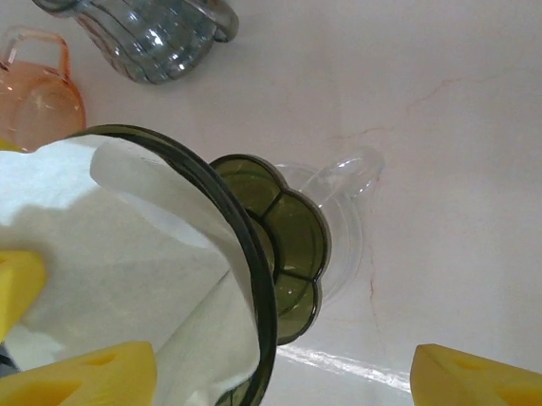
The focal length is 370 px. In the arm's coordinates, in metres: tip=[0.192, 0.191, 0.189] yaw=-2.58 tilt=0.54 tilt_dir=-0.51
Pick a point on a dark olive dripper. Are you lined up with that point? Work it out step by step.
Dark olive dripper: at (294, 247)
Where the gripper would land: (350, 275)
Error right in the image ≈ -0.016 m
Error up in the image ≈ 0.025 m
Image right, in the arm's axes = (cos(yaw), sin(yaw)) = (cos(-2.58), sin(-2.58)) = (-0.846, -0.533)
Image up, in the arm's axes = (-sin(yaw), cos(yaw)) = (0.533, -0.846)
Move = error right × image right + error up × image up = -0.016 × (-0.846, -0.533) + 0.025 × (0.533, -0.846) = (0.027, -0.013) m
Goal = tip + move = (0.192, 0.191) + (0.027, -0.013) = (0.219, 0.178) m
Length of the move = √(0.027² + (-0.013)²) = 0.030 m
Lined up (within 0.02 m)? 0.030 ≥ 0.02, so no
